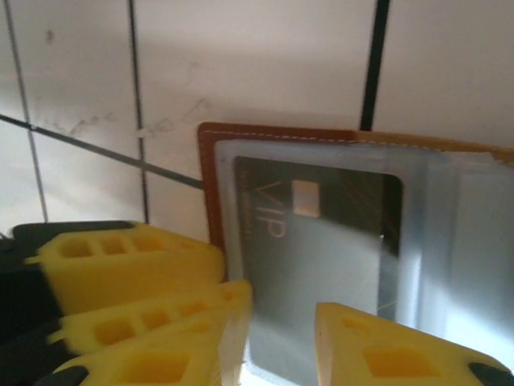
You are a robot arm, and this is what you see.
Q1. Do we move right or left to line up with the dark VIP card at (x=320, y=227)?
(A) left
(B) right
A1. B

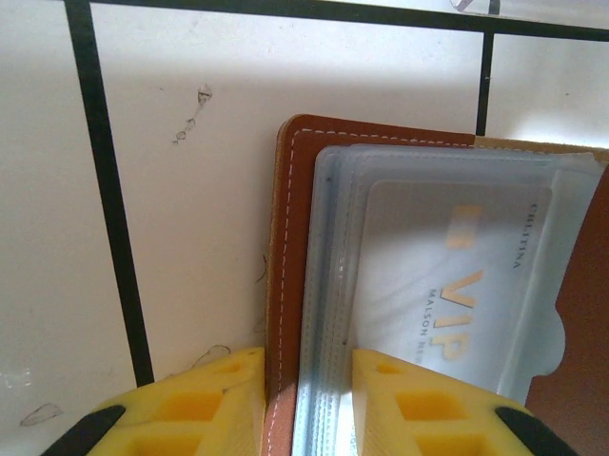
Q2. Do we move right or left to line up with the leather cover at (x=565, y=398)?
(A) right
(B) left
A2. A

